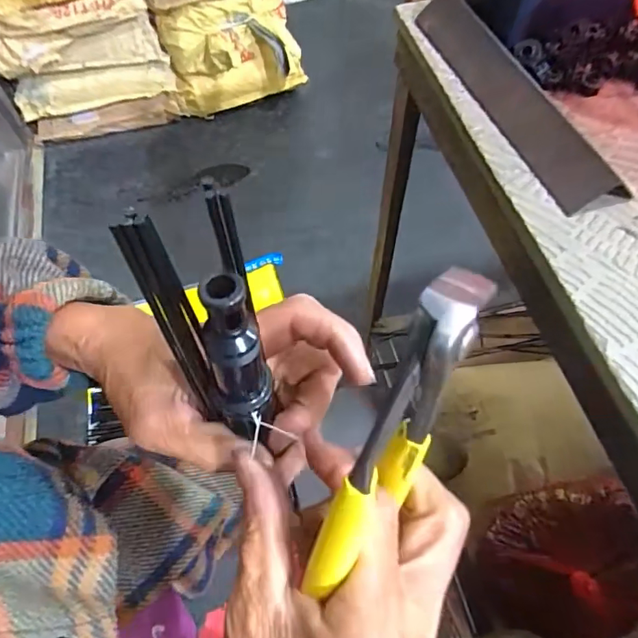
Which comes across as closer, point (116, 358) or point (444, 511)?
point (444, 511)

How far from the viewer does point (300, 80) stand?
62.24 inches

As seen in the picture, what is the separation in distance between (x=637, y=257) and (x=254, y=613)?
1.003ft

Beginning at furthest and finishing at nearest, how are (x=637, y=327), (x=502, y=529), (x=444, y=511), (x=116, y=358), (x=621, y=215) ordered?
(x=502, y=529)
(x=621, y=215)
(x=637, y=327)
(x=116, y=358)
(x=444, y=511)

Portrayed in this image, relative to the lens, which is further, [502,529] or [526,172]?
[502,529]

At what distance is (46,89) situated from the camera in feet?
4.431

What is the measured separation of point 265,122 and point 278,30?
28.2 cm

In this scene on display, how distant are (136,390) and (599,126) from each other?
377 mm

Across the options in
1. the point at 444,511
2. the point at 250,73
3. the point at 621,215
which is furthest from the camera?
the point at 250,73

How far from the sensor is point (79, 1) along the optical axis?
1224mm

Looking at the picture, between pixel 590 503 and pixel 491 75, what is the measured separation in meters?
0.771

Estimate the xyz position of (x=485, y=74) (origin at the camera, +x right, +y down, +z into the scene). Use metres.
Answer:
(0.129, -0.191, 0.370)

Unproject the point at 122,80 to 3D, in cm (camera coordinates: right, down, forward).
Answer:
(-60.5, -73.2, 142.3)

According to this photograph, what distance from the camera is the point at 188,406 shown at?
19.7 centimetres

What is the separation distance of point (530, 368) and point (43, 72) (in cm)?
150.8

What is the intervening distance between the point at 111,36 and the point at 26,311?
1.403m

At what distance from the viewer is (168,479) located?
0.366m

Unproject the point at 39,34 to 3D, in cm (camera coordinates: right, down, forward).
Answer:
(-76.0, -77.3, 125.0)

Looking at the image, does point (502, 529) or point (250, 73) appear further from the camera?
point (250, 73)

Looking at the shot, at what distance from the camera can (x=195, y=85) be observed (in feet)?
4.963

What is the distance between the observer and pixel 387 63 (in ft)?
5.678

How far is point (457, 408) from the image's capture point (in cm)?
95.2

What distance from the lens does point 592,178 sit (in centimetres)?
31.5
